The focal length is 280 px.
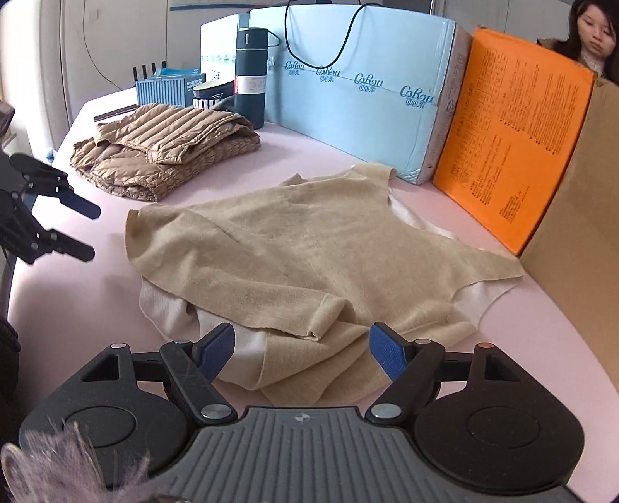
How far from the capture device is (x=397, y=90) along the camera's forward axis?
335 millimetres

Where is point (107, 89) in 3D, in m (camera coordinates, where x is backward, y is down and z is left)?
(-1.630, -1.367, 1.548)

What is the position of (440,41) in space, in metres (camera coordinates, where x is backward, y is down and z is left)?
(-0.243, -0.262, -0.168)

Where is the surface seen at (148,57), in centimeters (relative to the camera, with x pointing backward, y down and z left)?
(-171.9, -169.4, 127.3)

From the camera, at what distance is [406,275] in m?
0.248

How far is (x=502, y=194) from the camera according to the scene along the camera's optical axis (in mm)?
278

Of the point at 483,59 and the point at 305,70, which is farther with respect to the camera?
the point at 305,70

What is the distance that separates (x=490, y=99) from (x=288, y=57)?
322 millimetres

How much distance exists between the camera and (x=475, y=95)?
0.273 meters

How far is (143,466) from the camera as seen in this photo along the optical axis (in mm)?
37

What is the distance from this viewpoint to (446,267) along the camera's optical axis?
24.8 cm

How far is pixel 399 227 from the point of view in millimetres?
297

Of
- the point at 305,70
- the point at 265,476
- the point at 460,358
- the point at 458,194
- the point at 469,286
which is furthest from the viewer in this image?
the point at 305,70

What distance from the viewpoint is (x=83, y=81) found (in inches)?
56.99

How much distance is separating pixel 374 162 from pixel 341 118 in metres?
0.092

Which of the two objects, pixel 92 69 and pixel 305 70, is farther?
pixel 92 69

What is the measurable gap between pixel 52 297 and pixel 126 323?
0.111 meters

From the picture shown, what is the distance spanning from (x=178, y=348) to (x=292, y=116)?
1.609 ft

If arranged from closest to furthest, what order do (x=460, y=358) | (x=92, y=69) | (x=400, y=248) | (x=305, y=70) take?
(x=460, y=358), (x=400, y=248), (x=305, y=70), (x=92, y=69)

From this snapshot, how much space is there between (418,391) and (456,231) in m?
0.282

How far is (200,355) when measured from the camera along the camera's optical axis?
91mm

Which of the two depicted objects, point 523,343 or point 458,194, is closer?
point 523,343

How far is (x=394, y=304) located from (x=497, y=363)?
157 millimetres
